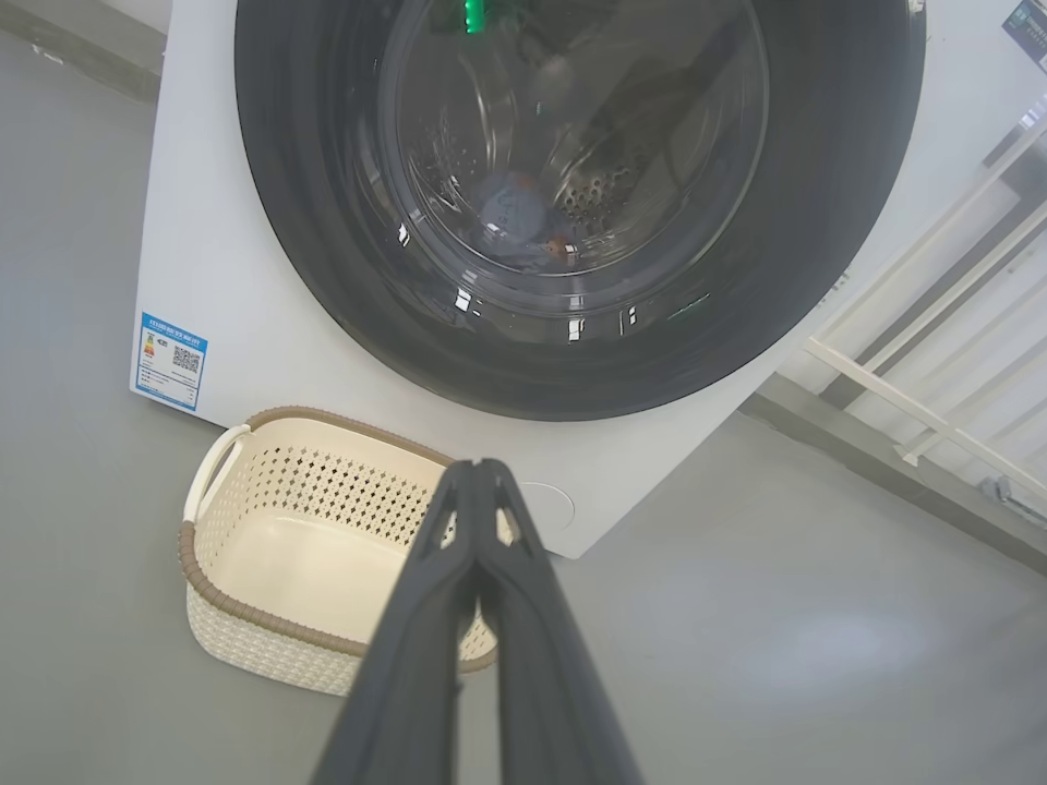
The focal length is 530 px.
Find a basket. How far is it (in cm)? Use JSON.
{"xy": [300, 521], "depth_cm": 56.9}
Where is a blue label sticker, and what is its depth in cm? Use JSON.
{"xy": [169, 347], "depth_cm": 52.6}
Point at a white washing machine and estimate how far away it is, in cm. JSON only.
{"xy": [373, 236], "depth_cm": 42.7}
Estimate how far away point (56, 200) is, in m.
0.694
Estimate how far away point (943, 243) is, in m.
1.236
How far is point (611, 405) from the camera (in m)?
0.480
